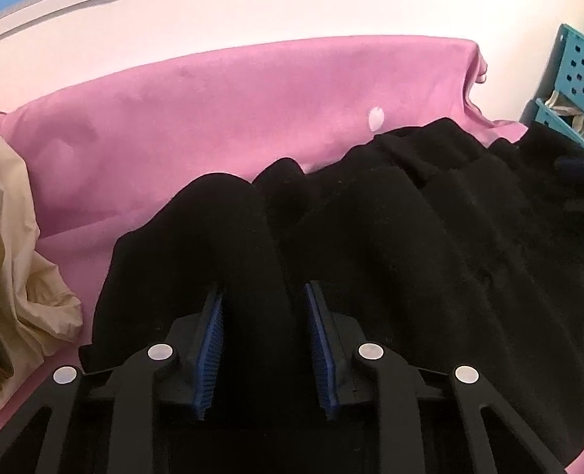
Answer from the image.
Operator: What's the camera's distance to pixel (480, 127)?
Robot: approx. 0.390 meters
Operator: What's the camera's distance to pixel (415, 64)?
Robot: approx. 0.334 meters
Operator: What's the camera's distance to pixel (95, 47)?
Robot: approx. 0.184 meters
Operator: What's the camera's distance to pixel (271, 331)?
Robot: approx. 0.106 meters
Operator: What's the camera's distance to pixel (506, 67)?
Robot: approx. 0.430 meters
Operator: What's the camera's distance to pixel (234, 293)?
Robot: approx. 0.113 meters
